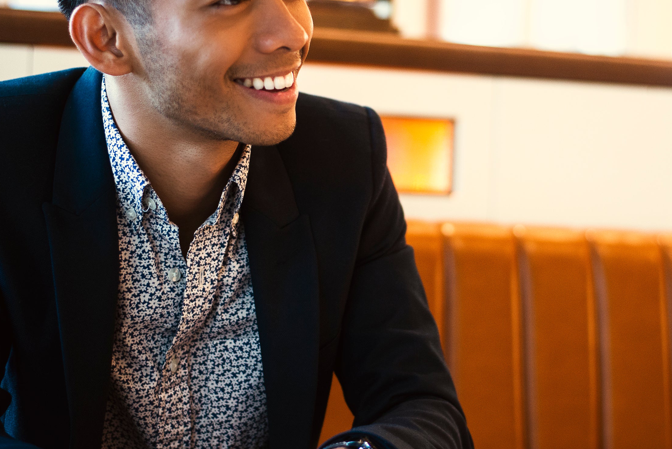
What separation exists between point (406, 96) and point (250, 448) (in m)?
0.79

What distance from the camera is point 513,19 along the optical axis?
4.25 metres

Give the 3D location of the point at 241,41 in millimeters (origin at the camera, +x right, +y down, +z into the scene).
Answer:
(-102, -197, 1251)

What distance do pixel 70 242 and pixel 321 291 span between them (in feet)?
0.98

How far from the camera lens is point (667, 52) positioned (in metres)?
4.39

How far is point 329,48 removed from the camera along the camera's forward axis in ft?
6.12

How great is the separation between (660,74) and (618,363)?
58cm

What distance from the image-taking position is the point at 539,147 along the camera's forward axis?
204 cm

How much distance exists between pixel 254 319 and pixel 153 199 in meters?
0.18

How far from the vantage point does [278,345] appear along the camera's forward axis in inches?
51.5

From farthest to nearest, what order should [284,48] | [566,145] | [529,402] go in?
[566,145], [529,402], [284,48]

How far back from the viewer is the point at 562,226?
72.7 inches

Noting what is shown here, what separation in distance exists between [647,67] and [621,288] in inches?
18.4

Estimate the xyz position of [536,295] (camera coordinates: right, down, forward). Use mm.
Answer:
(299, 105, 1717)

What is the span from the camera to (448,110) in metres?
1.98

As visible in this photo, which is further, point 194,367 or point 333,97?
point 333,97

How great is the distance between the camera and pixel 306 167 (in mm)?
1413

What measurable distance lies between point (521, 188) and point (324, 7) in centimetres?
50

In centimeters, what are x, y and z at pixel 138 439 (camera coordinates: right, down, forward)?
(-22, 24, 132)

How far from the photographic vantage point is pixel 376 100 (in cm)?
194

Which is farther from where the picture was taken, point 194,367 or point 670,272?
point 670,272

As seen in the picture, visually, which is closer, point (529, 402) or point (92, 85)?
point (92, 85)

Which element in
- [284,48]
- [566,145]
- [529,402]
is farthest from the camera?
[566,145]
